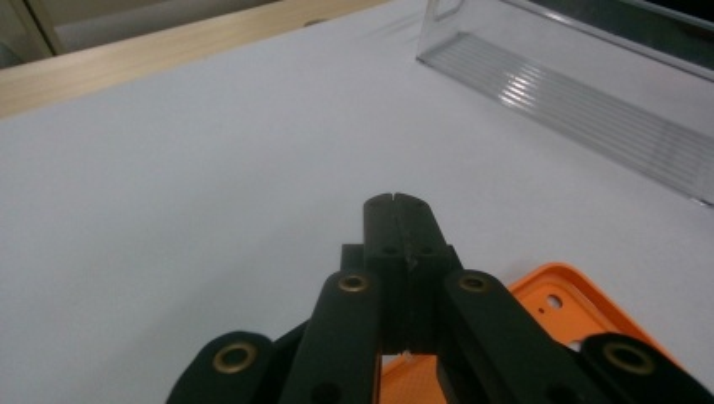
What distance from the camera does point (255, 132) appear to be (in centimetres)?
24.0

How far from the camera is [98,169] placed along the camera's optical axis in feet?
0.669

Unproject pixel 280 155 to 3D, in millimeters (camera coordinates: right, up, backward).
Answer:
(-48, 29, -229)

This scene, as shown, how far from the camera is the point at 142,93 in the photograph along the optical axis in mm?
252

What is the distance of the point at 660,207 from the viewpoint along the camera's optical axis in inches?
9.42

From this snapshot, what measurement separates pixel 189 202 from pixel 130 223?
2.9 cm

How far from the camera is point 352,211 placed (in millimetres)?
207

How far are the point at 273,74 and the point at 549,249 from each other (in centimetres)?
23.1

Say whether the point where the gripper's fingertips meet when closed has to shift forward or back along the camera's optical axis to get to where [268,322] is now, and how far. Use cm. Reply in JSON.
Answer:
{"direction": "forward", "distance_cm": 4.6}

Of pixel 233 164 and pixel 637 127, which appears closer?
pixel 233 164

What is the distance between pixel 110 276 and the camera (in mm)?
164

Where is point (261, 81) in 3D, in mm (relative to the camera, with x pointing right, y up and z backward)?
(-73, 92, -279)

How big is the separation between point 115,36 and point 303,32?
4.509ft

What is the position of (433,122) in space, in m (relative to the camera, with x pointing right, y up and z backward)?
(0.056, 0.060, -0.272)

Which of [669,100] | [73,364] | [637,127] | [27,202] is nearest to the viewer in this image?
[73,364]

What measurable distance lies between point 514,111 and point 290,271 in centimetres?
22.4

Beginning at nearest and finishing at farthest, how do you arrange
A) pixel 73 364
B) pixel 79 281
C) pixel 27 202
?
pixel 73 364
pixel 79 281
pixel 27 202

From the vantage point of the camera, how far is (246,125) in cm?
24.4

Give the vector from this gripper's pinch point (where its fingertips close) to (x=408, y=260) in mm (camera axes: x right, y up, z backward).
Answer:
(-1, -2, 55)

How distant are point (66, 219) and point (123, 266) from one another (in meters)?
0.044

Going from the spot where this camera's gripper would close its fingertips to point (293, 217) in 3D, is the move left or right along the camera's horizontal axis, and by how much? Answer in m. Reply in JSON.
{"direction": "left", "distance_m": 0.044}

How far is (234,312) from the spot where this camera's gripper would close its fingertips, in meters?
0.089

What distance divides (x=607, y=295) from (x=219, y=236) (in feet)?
0.665

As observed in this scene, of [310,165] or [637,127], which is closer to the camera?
[310,165]

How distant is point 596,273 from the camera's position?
7.79 inches

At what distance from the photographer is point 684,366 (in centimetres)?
16.9

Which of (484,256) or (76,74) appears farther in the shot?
(76,74)
